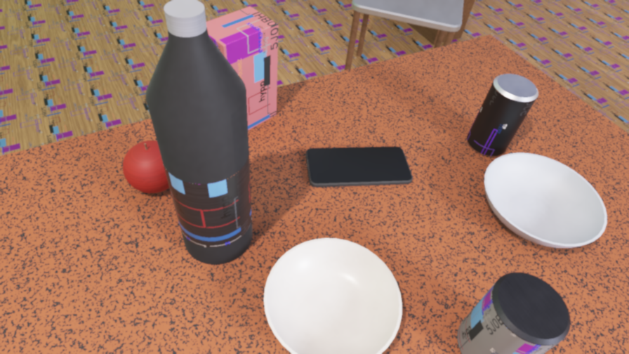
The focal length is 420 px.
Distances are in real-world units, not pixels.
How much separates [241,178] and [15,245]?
0.31 metres

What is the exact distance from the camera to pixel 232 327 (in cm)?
47.6

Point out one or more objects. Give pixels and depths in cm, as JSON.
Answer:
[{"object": "bowl", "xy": [333, 299], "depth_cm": 50.4}, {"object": "bottle", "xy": [202, 137], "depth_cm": 36.6}, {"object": "can", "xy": [515, 318], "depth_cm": 39.4}]

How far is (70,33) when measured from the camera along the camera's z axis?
217.6cm

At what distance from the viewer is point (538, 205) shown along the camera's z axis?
0.63 m

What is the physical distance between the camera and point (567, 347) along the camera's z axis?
0.49 m

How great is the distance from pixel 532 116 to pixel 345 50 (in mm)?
1633

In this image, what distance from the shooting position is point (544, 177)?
0.65 metres

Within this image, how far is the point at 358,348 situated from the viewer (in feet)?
1.51

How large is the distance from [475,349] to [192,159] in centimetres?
34.9

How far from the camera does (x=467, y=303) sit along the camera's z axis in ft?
1.71

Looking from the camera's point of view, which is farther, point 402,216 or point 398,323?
point 402,216

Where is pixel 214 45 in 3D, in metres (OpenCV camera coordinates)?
(-0.083, -0.109, 0.350)

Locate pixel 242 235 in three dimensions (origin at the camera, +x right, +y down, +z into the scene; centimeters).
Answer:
(-8.7, 7.1, 51.0)

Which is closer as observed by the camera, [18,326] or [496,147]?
[18,326]

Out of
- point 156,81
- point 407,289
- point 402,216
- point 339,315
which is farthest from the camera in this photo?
point 402,216

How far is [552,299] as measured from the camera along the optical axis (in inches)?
16.15

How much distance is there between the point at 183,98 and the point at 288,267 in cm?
24.7
